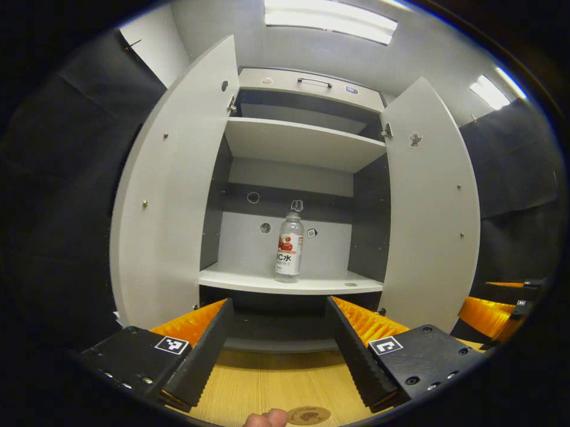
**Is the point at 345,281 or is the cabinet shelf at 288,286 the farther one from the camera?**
point at 345,281

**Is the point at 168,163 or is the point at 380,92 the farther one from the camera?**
point at 380,92

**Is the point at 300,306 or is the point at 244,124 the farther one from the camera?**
point at 300,306

